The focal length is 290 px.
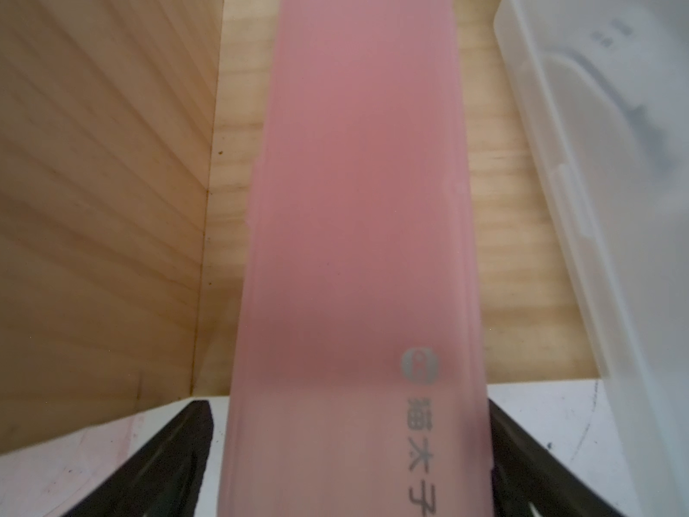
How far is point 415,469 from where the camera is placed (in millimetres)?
77

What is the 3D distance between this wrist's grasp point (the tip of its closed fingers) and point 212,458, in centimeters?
9.9

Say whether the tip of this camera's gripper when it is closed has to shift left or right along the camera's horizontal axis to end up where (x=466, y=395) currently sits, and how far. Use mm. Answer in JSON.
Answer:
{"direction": "right", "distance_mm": 36}

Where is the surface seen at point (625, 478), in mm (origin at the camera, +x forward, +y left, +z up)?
(147, -138, -100)

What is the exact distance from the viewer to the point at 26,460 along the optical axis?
159 mm

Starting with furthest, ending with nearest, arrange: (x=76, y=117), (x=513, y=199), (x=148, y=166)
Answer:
(x=513, y=199)
(x=148, y=166)
(x=76, y=117)

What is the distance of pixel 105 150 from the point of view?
71mm

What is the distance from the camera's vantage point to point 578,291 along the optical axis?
0.341 feet

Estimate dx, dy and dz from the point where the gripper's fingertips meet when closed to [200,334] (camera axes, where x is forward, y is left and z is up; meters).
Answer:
(0.011, 0.052, 0.022)

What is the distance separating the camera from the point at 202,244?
115mm

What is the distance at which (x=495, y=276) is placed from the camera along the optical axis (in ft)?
0.357

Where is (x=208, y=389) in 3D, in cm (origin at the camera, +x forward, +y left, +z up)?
(10.3, 4.8, -4.3)

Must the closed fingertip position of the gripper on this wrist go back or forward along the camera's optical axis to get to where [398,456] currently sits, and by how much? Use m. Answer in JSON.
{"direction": "back", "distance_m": 0.018}

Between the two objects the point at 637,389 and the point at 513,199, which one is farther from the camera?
the point at 513,199

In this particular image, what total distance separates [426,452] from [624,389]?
0.065 m

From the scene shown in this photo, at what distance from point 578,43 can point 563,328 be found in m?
0.103

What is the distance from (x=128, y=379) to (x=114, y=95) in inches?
2.75

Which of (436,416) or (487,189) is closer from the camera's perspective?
(436,416)

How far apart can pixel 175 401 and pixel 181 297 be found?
31mm

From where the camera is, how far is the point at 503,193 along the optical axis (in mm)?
117

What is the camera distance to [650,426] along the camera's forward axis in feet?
0.278

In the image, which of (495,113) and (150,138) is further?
(495,113)

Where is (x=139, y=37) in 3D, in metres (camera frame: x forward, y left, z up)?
(0.084, 0.061, 0.062)

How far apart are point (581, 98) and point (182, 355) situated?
0.167 metres

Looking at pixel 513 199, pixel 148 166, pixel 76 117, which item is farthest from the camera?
pixel 513 199

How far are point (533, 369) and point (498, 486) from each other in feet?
0.124

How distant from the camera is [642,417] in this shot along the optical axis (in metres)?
0.086
